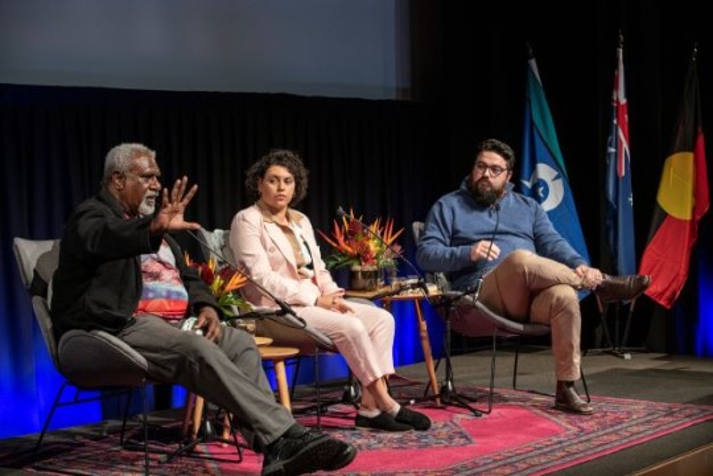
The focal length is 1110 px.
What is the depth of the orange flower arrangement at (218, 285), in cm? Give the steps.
Edge pixels: (187, 253), (233, 316)
True span ≈ 32.2 cm
Span in the image = √((233 − 187)² + (316 − 253)²) = 78 px
Distance = focal length × true span / span in the image = 1110 × 32.2 / 78 = 458.2 cm
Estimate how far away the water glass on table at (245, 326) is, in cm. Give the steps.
Edge pixels: (234, 326), (256, 326)
True span ≈ 9.1 cm
Span in the image = 256 − 234 = 22 px
Distance = focal length × true span / span in the image = 1110 × 9.1 / 22 = 459.1 cm
